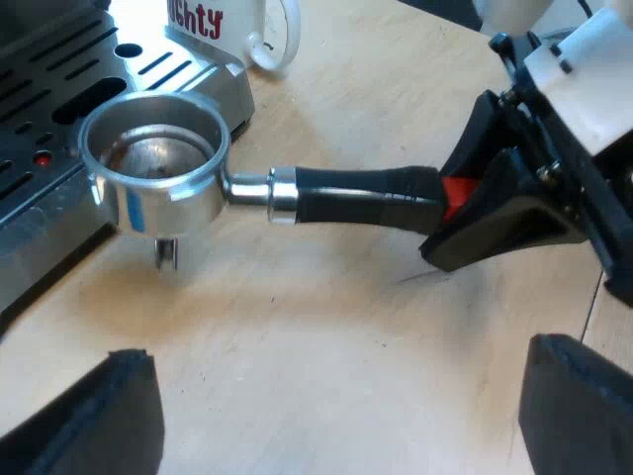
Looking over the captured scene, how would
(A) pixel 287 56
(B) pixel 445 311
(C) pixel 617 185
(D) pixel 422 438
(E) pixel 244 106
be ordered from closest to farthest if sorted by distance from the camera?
(C) pixel 617 185, (D) pixel 422 438, (B) pixel 445 311, (E) pixel 244 106, (A) pixel 287 56

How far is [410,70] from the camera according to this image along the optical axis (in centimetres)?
55.2

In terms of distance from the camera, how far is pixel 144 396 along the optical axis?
0.11 m

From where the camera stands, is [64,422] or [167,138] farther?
[167,138]

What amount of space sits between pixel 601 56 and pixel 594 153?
1.41 inches

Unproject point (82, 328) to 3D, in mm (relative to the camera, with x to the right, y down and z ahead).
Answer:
(-136, 42, 339)

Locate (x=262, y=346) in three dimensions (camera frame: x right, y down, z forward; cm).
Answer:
(-3.6, 5.5, 34.6)

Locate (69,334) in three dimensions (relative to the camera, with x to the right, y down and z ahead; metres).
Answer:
(-0.141, 0.046, 0.335)

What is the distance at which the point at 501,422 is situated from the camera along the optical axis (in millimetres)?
337

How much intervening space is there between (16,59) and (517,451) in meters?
0.39

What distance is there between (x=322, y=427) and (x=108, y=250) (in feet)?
0.57

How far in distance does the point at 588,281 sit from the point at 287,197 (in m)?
0.25

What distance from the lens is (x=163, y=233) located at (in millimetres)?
266

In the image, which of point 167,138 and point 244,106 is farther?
point 244,106

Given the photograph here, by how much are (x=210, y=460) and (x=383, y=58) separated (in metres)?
0.40

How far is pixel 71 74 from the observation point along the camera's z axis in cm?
39.2

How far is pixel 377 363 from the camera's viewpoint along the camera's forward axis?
13.76 inches

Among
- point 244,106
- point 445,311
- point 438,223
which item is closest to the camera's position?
point 438,223

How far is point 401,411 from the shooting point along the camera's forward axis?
332mm

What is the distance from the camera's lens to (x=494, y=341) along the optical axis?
0.37 metres

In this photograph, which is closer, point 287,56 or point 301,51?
point 287,56

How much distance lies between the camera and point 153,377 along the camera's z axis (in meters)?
0.12

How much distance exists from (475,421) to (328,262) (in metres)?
0.13
